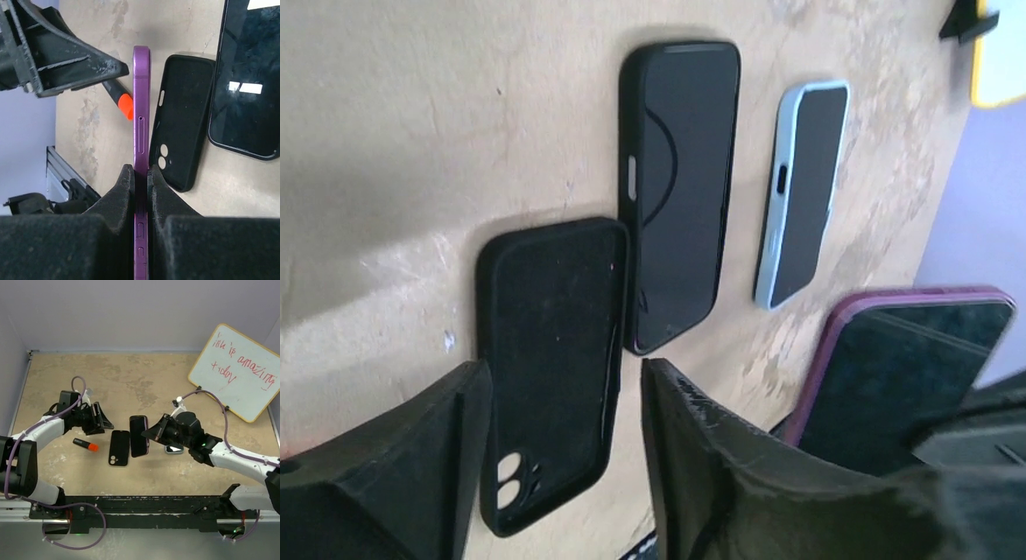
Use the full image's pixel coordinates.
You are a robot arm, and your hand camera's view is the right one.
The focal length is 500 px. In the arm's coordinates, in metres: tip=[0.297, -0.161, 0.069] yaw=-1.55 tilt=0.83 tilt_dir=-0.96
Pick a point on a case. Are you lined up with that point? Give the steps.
Case: pixel (567, 375)
Spot straight below the gripper: (462, 302)
Error right in the image: about 0.049 m
Error up in the image: about -0.052 m
Image right, in the arm's axes = (cos(yaw), sin(yaw)) = (cos(-1.55), sin(-1.55)) = (0.021, -1.000)
Image up, in the arm's axes = (-sin(yaw), cos(yaw)) = (1.000, 0.021)
Move = error right * image right + error up * image up = 0.049 * (0.021, -1.000) + (-0.052) * (1.000, 0.021) = (-0.051, -0.050) m
Goal = tip + move = (0.297, -0.161) + (-0.051, -0.050) = (0.246, -0.211) m
Length of the move = sqrt((-0.051)^2 + (-0.050)^2) = 0.071 m
Lined up (within 0.02 m)? 0.071 >= 0.02, so no
